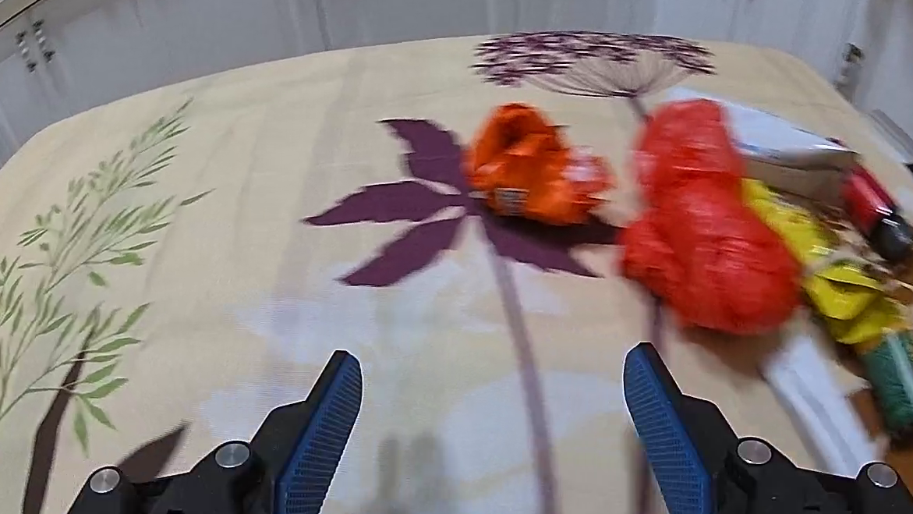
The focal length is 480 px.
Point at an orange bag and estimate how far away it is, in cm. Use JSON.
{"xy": [525, 173], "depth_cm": 18.0}
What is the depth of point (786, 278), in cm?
13.0
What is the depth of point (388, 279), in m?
0.18
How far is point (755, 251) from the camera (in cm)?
13.2
